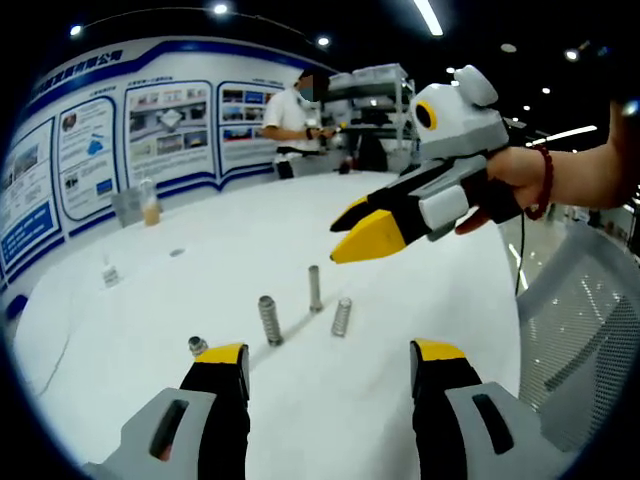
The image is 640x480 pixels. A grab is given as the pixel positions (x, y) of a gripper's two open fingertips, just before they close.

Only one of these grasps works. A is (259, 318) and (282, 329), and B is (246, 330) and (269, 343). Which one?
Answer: A

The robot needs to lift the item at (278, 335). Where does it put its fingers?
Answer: [[240, 327], [302, 317]]

